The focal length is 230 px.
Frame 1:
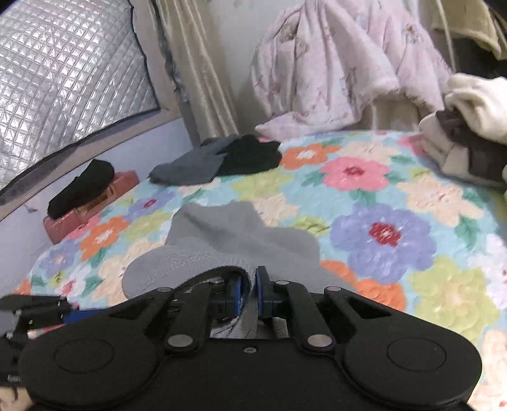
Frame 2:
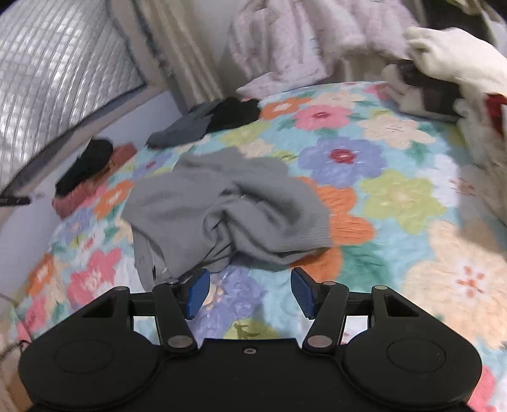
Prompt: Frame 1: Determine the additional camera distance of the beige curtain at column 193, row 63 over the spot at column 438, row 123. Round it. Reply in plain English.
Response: That's about 26 inches.

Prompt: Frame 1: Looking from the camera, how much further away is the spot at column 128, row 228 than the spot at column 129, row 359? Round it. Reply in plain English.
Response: I'd say 19 inches.

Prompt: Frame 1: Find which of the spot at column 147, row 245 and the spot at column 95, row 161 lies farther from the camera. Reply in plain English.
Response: That would be the spot at column 95, row 161.

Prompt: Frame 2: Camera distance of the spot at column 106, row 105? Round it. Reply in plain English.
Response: Roughly 39 inches.

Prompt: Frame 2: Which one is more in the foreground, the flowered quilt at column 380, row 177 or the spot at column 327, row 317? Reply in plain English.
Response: Pretty sure it's the spot at column 327, row 317.

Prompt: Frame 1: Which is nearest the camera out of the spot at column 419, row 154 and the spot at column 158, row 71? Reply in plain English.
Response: The spot at column 419, row 154 sits closer.

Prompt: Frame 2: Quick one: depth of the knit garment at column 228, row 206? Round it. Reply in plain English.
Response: About 11 inches.

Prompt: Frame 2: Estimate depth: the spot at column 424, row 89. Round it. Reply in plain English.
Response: The depth is 14 inches.

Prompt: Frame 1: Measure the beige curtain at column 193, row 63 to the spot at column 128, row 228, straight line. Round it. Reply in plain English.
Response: Around 40 inches, point to point.

